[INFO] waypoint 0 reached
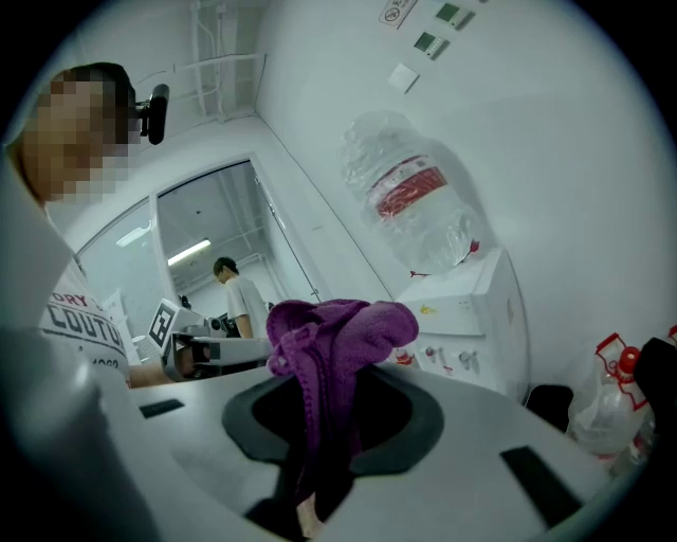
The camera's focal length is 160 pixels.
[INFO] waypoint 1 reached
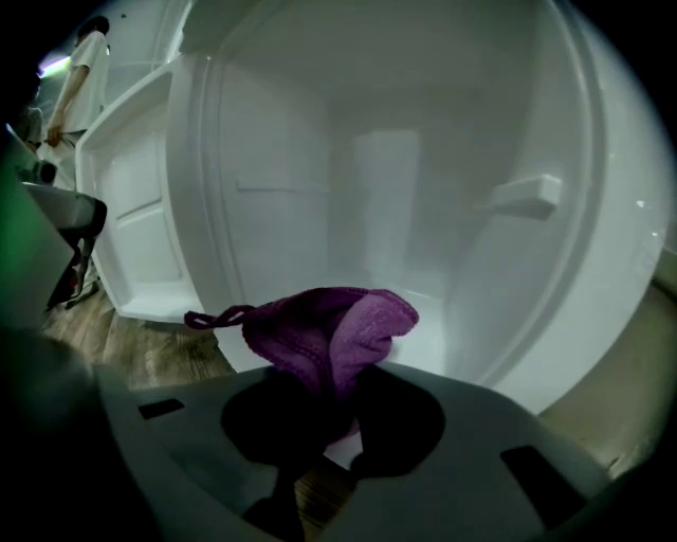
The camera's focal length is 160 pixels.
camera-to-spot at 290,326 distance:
92 millimeters
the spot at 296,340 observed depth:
86 millimeters
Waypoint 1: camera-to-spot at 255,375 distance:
67 millimeters
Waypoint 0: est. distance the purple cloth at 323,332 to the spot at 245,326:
1200 millimeters
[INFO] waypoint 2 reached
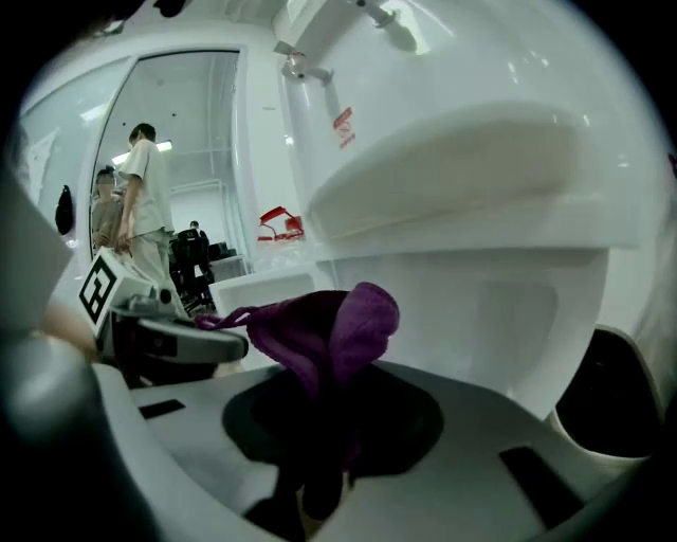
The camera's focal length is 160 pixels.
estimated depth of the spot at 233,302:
321 millimeters
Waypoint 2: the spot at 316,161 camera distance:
189 millimeters
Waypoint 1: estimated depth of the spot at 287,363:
79 millimeters
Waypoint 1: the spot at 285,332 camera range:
88 millimeters
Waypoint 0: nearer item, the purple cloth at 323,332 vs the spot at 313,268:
the purple cloth at 323,332
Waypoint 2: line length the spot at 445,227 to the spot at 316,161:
190 millimeters
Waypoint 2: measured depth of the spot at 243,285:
294 millimeters
